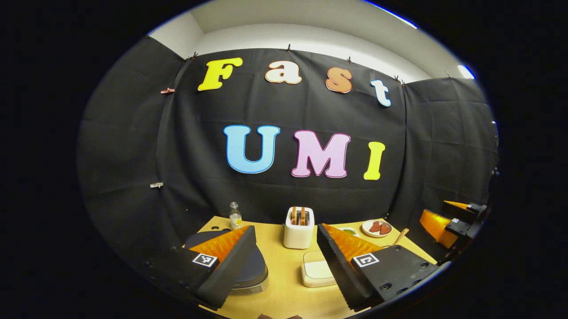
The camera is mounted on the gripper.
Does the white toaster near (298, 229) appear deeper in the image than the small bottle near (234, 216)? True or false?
False.

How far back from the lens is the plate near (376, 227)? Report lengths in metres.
0.637 m.

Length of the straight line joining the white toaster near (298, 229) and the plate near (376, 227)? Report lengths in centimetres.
53.7 cm.

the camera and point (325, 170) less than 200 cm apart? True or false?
True.

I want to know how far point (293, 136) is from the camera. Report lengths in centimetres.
79.5 cm.

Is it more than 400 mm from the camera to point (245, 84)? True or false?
True.

